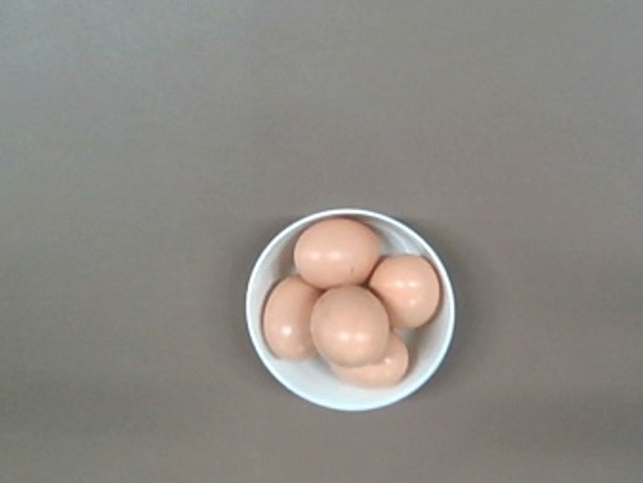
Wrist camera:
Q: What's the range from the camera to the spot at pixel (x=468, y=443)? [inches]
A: 18.6
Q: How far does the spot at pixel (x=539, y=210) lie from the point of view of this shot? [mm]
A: 440
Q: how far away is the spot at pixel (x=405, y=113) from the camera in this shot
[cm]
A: 44.0
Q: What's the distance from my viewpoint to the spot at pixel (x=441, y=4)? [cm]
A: 42.7
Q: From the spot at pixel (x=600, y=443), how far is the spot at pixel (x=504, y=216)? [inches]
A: 6.5
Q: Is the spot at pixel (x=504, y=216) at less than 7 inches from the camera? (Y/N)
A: N
